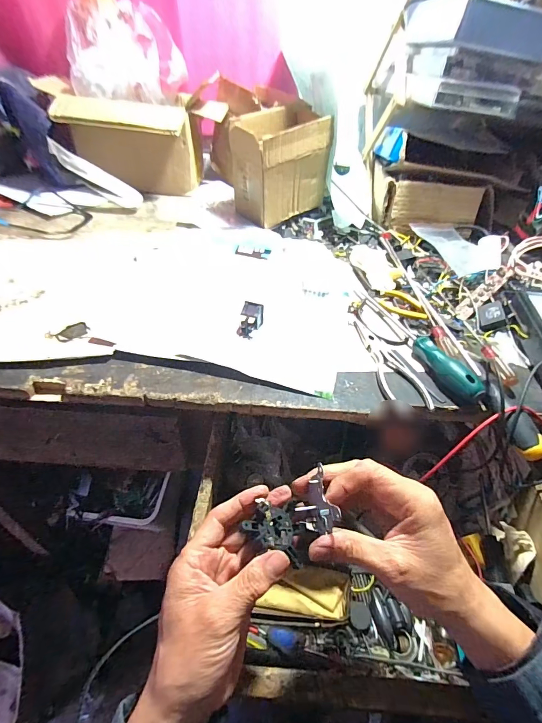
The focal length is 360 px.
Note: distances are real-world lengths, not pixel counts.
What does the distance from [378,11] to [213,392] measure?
754mm

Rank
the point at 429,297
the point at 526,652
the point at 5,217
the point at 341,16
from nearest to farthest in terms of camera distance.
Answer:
the point at 526,652, the point at 429,297, the point at 5,217, the point at 341,16

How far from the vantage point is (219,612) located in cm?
24.9

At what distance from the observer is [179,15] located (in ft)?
2.091

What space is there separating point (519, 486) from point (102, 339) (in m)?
0.517

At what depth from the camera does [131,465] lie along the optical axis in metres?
0.517

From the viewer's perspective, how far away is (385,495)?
268 mm

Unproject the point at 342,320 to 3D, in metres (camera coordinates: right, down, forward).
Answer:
(0.095, -0.055, 0.481)

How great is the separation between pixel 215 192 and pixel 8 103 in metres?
0.355

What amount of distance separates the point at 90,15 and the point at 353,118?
1.634ft

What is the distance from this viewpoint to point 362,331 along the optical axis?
46.2 cm

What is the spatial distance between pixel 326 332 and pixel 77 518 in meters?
0.739

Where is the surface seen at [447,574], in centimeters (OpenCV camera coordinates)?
(12.3, 14.8, 25.2)

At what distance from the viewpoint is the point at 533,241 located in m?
0.562

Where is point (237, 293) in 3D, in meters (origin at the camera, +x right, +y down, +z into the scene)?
(-0.046, -0.093, 0.500)

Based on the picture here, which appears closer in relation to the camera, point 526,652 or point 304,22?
point 526,652

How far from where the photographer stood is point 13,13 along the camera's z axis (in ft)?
1.983

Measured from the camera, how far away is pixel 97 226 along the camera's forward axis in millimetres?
610

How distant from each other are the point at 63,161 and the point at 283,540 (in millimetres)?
648

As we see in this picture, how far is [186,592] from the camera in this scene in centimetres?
26.2

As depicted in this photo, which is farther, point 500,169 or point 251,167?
point 500,169

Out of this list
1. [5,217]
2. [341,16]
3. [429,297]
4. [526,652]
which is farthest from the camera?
[341,16]

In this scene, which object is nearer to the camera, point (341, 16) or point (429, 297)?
point (429, 297)
